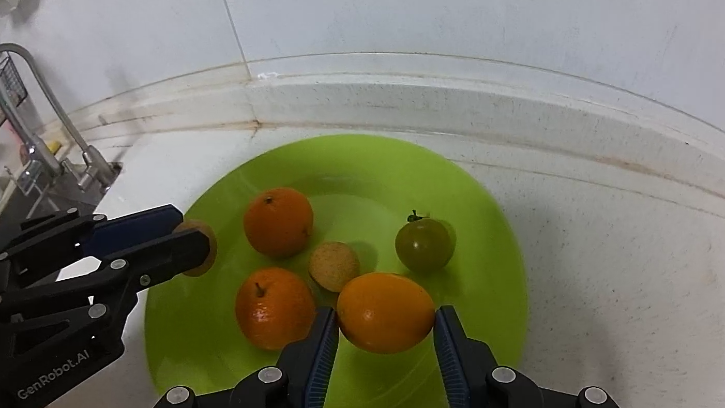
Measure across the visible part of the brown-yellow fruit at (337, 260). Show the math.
Actual size ≈ 2.5 cm
Edges: (315, 281), (352, 248)
Apparent size = √((352 − 315)² + (281 − 248)²) = 50 px
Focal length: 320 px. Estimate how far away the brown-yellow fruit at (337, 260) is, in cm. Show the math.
Distance = focal length × actual size / apparent size = 320 × 2.5 / 50 = 16.0 cm
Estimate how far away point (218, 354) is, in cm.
14.9
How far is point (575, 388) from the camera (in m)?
0.128
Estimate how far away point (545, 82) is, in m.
0.194
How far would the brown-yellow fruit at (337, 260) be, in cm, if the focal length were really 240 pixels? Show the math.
Distance = focal length × actual size / apparent size = 240 × 2.5 / 50 = 12.0 cm
